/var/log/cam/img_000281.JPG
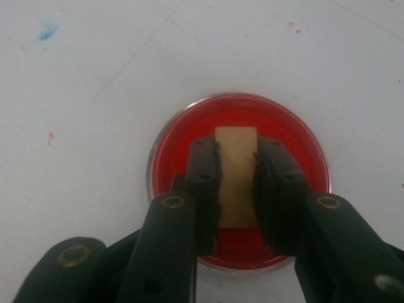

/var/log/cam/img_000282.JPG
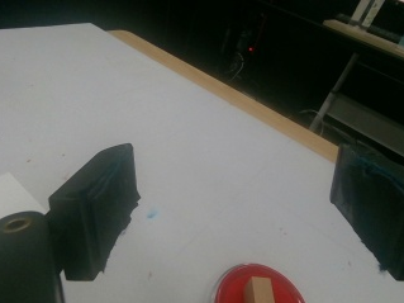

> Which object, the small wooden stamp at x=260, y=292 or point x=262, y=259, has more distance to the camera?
point x=262, y=259
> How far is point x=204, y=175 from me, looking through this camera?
32.7 centimeters
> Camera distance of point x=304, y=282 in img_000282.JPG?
24.8 centimeters
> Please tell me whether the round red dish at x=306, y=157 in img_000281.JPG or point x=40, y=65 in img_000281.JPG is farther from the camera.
point x=40, y=65 in img_000281.JPG
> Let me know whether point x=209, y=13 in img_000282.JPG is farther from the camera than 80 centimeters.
yes
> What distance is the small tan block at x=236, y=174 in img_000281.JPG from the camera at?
9.4 centimeters
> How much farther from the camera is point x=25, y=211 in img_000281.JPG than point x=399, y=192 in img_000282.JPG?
5.5 centimeters
